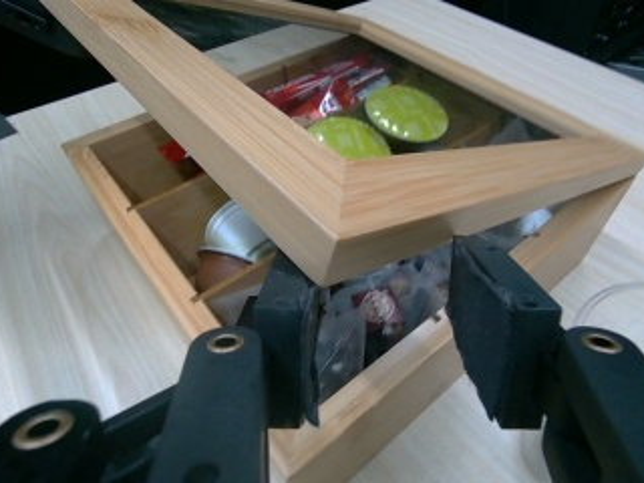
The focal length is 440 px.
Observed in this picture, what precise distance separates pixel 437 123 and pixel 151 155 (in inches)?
7.17

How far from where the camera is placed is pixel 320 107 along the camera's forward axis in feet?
0.90

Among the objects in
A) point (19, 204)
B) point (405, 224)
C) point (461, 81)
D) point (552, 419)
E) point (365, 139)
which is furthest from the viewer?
point (19, 204)

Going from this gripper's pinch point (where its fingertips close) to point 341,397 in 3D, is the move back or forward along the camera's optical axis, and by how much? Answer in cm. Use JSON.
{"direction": "forward", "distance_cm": 4.1}

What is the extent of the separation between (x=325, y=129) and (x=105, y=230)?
0.575 ft

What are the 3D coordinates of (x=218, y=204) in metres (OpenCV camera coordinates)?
(-0.058, -0.021, 0.251)

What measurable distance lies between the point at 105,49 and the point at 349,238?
142 mm

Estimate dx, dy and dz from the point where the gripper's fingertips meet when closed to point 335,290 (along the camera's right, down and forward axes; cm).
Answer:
(-0.9, 1.7, 9.6)

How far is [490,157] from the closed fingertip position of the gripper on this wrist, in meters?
0.08

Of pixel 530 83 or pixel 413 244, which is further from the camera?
pixel 530 83

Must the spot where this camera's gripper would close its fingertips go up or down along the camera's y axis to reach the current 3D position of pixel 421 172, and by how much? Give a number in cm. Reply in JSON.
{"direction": "up", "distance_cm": 2.5}

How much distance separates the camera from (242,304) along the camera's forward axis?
0.19 m

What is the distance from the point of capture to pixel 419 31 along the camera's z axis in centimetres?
51.7

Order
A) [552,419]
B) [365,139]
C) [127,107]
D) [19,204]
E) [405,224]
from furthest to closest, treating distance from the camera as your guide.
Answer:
[127,107] > [19,204] > [365,139] > [405,224] > [552,419]

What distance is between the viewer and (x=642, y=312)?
0.829 feet

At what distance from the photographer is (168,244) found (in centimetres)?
24.6

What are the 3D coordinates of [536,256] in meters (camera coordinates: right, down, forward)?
(0.096, 0.007, 0.190)

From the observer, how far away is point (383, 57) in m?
0.32

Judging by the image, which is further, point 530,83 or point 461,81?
point 530,83

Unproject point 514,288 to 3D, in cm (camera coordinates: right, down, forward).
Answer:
(3.3, 0.8, 7.3)

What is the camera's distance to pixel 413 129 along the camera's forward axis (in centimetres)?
26.2

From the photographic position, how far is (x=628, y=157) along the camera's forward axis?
209 millimetres

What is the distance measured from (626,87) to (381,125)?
33.2 cm

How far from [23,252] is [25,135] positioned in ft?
0.49

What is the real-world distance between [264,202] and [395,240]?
0.094 feet

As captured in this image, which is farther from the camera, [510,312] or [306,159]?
[306,159]

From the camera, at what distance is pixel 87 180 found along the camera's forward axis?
238mm
